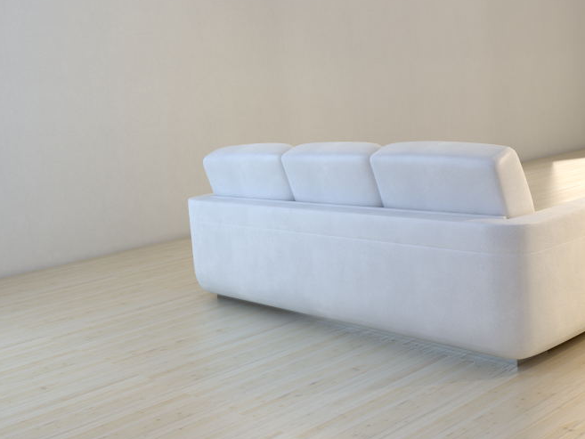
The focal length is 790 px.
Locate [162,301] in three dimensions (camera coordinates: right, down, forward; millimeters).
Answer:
(-734, 461, 4468)

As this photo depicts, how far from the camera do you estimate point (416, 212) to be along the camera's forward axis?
3.29m

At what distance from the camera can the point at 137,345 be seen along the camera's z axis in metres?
3.69

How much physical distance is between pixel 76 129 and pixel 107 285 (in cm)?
140

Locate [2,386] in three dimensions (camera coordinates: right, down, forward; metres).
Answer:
(-1.21, 0.69, 3.30)

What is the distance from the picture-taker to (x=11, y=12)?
537cm

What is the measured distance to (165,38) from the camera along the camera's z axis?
6.21 meters

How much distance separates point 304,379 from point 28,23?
11.9 feet

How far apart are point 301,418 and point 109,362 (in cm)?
112

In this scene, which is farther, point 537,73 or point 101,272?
point 537,73

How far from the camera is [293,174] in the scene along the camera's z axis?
3.79 meters

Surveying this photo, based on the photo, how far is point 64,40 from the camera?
18.5ft

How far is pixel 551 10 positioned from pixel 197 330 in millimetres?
7960

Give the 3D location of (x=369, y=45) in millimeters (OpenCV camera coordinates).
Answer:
(763, -1730, 7813)

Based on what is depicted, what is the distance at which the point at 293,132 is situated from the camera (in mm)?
7202

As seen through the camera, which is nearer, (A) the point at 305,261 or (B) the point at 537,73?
(A) the point at 305,261

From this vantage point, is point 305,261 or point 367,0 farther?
point 367,0

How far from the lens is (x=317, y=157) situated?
3.62m

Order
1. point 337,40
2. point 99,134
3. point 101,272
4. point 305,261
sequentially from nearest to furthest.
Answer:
point 305,261, point 101,272, point 99,134, point 337,40

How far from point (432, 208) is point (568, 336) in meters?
0.72

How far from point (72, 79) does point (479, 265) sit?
3.77m

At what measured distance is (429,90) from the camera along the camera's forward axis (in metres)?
8.49

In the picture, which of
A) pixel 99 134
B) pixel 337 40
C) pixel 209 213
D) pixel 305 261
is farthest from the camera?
pixel 337 40
